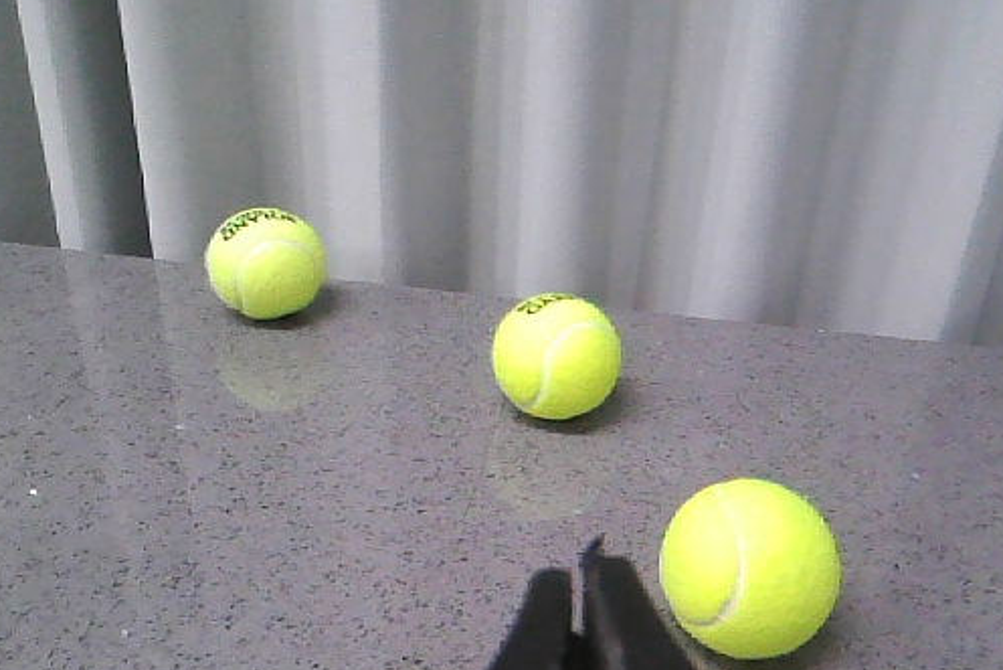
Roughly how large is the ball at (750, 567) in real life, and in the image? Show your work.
True size ≈ 6.6 cm
Edge pixels: (660, 567), (840, 567)
Size in pixels = 840 − 660 = 180 px
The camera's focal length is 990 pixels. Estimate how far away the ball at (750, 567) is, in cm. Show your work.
Depth = focal length × true size ÷ size in pixels = 990 × 6.6 ÷ 180 = 36.3 cm
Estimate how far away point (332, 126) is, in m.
0.657
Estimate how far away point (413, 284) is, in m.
0.705
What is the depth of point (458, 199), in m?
0.695
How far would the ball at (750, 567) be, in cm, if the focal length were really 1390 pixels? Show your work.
Depth = focal length × true size ÷ size in pixels = 1390 × 6.6 ÷ 180 = 51.0 cm
